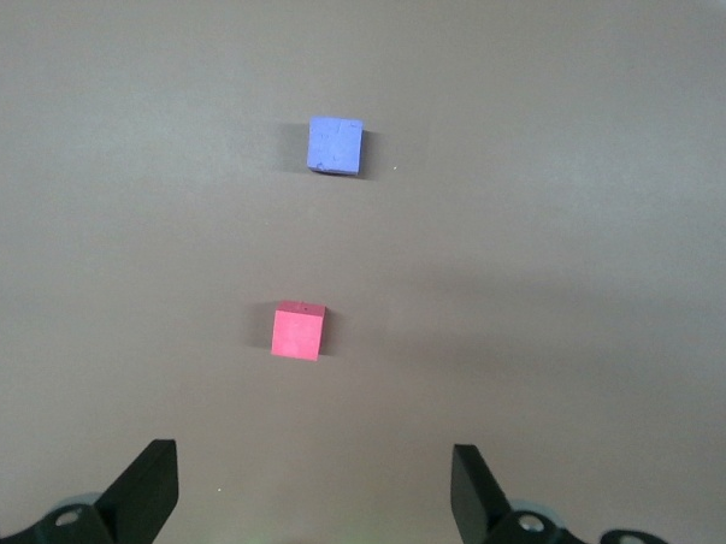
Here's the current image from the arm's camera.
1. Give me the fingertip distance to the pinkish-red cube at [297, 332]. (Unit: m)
Roughly 0.432 m.
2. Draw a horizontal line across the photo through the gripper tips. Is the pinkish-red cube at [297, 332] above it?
Yes.
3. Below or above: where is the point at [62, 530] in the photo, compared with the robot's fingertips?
Below.
